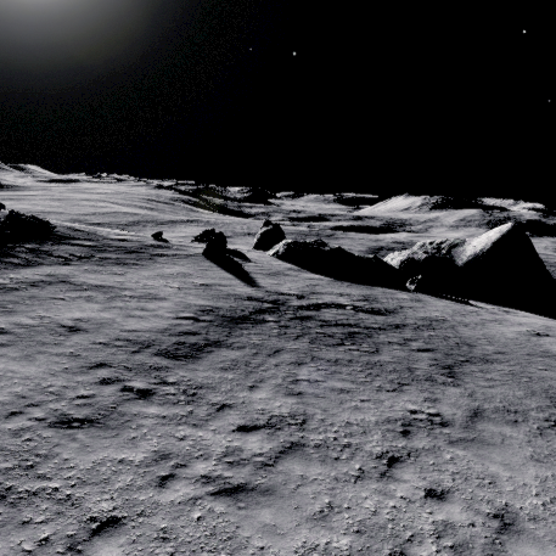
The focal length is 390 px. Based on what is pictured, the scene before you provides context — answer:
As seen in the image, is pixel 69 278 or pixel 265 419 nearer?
pixel 265 419

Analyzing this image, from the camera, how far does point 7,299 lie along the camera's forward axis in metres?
15.2

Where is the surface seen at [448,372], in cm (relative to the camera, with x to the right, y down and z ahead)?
(575, 326, 1365)

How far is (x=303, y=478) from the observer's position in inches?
305

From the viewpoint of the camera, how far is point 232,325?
15509 millimetres

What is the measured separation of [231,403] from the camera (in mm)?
10099

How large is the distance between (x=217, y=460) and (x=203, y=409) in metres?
1.90

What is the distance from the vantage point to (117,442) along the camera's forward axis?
803cm

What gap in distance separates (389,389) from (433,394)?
131cm

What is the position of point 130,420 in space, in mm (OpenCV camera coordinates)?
(-3436, 3311, 8821)

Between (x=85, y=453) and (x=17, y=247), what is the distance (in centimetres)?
1899

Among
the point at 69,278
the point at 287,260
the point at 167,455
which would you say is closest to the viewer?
the point at 167,455

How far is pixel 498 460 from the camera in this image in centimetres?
922

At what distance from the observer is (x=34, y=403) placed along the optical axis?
896cm

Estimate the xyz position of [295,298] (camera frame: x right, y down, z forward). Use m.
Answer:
(0.80, 1.10, 20.09)

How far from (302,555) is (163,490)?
8.63ft

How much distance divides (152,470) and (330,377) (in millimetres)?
6336

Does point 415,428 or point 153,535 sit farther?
point 415,428

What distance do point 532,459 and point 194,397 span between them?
324 inches

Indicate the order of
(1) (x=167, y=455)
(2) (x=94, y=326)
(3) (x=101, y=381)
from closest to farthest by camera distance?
(1) (x=167, y=455), (3) (x=101, y=381), (2) (x=94, y=326)

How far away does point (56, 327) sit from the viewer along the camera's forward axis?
523 inches

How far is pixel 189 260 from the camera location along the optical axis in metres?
25.0

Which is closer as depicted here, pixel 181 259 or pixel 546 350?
pixel 546 350
